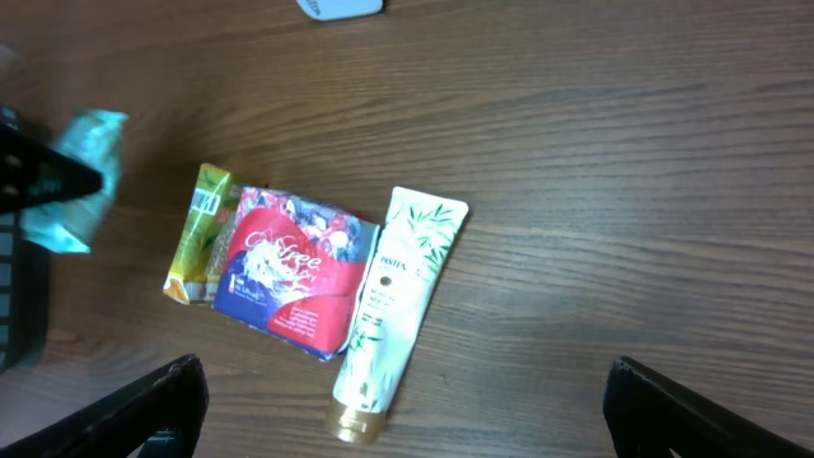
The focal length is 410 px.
Query: In this wrist-cam shot, is the teal packet right of the fingers? (Y/N)
Result: N
Query: which way to nudge the arm for the barcode, left or right
Result: Left
Query: how much further does the gripper need to advance to be level with the teal packet
Roughly is fine.
Result: 9 in
